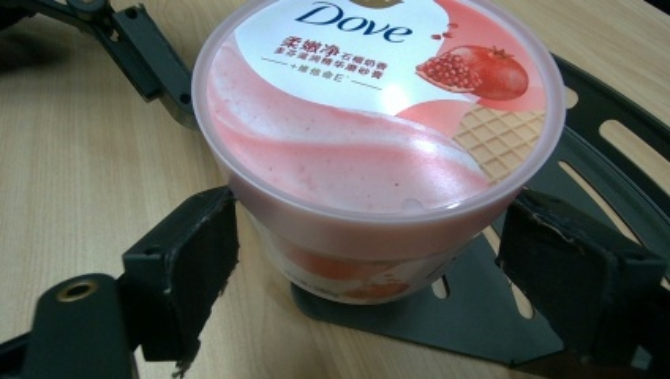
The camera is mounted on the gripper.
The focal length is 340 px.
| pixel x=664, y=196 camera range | 7.7 inches. |
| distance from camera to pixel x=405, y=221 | 2.4 inches. |
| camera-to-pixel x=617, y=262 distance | 2.4 inches. |
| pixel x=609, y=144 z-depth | 8.5 inches. |
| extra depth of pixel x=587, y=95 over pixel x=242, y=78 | 5.5 inches. |
